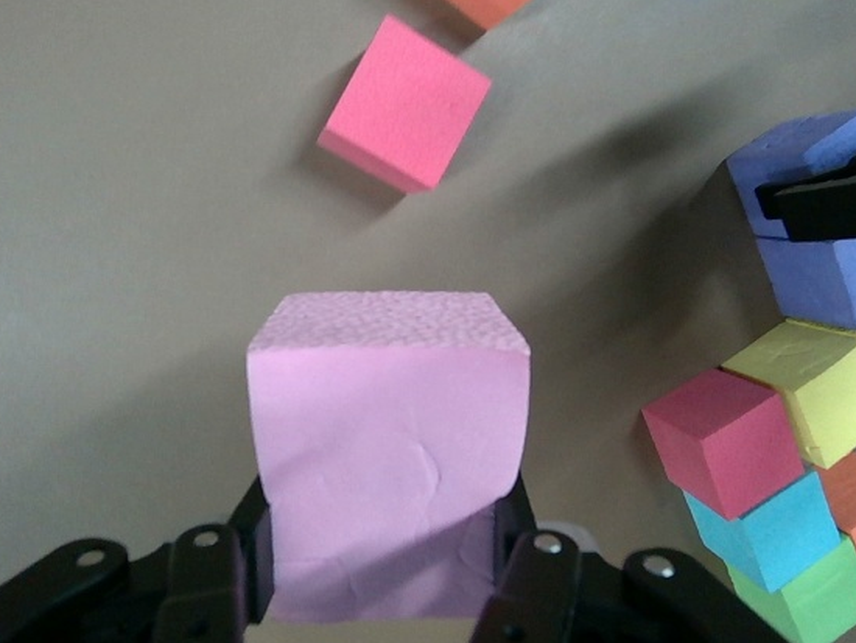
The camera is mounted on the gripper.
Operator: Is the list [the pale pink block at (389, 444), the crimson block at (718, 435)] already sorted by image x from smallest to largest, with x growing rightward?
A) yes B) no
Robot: A
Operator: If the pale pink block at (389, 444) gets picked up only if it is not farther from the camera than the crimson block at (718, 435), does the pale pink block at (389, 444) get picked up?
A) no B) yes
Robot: B
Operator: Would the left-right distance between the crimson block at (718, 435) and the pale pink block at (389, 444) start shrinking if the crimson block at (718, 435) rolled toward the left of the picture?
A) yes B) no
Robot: A
